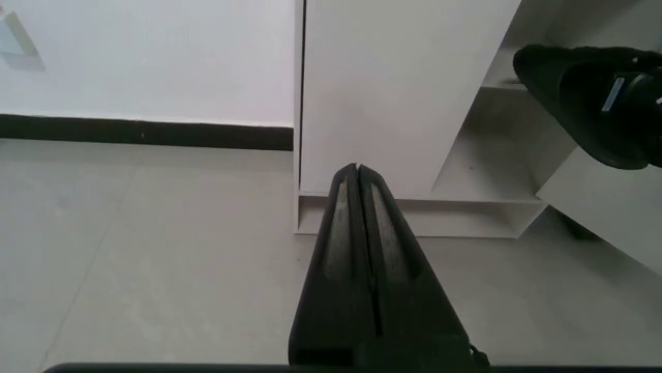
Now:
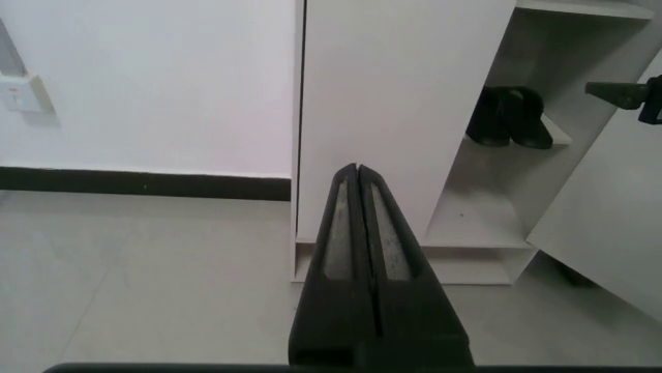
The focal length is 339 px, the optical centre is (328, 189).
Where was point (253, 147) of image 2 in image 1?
[253, 94]
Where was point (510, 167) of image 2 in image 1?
[525, 118]
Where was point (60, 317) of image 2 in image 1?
[67, 267]
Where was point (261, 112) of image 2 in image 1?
[260, 55]
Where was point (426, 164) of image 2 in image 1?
[438, 114]
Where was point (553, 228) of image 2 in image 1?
[566, 183]
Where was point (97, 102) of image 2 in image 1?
[83, 43]
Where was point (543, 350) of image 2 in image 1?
[542, 302]
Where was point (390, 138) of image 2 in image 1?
[400, 85]
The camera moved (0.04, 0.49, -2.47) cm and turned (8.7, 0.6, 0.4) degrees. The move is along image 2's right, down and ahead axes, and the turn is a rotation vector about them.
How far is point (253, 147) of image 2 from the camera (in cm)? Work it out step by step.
Same point in image 1: (253, 94)
Lens distortion: small
Without the rotation = (253, 94) rotated by (-8.7, -0.6, -0.4) degrees = (251, 148)
Disparity in x = 251 - 253 = -2 px, too small to triangulate
Depth by eye ≈ 81.1 cm
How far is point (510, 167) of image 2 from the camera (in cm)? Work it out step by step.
Same point in image 1: (525, 118)
Lens distortion: small
Without the rotation = (525, 118) rotated by (-8.7, -0.6, -0.4) degrees = (516, 169)
Disparity in x = 516 - 510 = 6 px, too small to triangulate
Depth by eye ≈ 76.9 cm
